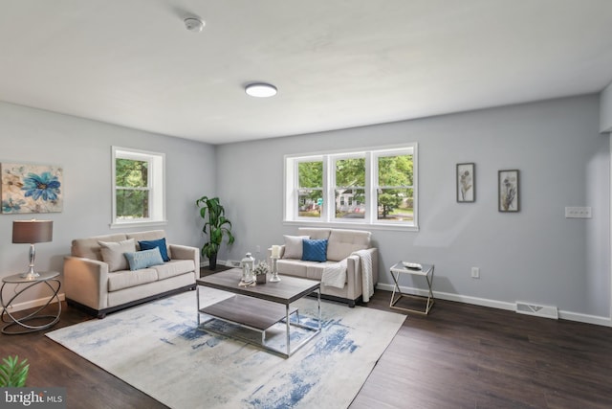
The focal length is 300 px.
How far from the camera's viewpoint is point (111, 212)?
464 cm

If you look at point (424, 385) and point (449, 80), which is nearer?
point (424, 385)

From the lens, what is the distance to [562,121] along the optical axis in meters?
3.49

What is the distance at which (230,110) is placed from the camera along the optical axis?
13.0 ft

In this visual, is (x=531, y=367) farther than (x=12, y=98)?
No

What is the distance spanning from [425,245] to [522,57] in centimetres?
250

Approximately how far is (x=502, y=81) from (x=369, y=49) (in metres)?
1.60

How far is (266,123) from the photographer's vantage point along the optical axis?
4.57 meters

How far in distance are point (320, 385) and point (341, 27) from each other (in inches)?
101

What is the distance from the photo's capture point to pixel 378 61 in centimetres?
258

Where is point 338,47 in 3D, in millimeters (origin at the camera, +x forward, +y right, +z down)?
(2338, 246, -1206)

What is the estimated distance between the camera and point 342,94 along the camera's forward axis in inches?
132

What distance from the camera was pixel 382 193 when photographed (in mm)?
4785

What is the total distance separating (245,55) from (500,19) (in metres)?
1.83

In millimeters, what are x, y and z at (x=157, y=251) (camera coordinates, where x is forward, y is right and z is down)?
(4262, -2084, 657)

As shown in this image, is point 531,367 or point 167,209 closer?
point 531,367

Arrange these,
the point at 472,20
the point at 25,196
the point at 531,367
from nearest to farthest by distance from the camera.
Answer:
1. the point at 472,20
2. the point at 531,367
3. the point at 25,196

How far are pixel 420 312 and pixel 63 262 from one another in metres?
4.67

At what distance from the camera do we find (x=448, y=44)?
2295mm

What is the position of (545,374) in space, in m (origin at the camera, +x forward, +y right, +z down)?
(2.40, 1.89, 1.34)

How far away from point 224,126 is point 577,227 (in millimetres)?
4796

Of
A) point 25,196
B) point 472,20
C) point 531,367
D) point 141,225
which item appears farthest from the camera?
point 141,225

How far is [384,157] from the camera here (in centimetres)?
474
